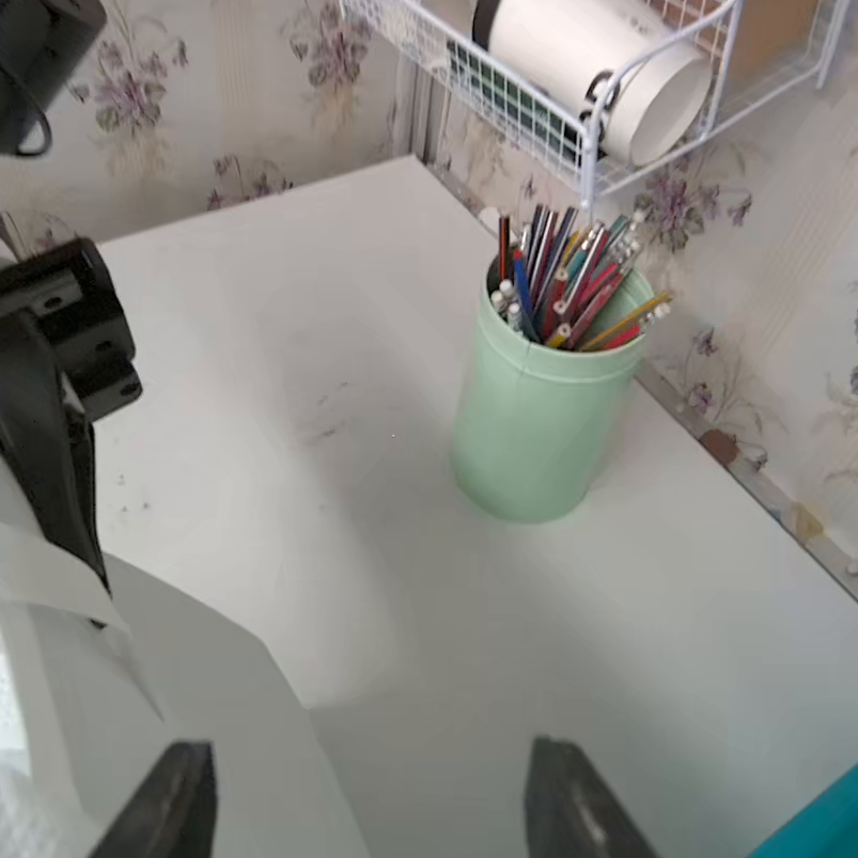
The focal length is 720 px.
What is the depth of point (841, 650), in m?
0.453
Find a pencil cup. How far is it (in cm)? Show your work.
Position in the image: (540, 403)
Endpoints: (462, 394), (607, 438)
Size in pixels = √((607 − 462)² + (438 − 394)²) = 152 px
Actual size ≈ 9.3 cm
Depth = focal length × actual size ÷ size in pixels = 720 × 9.3 ÷ 152 = 44.1 cm
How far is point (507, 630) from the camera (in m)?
0.452
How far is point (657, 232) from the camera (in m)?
0.601
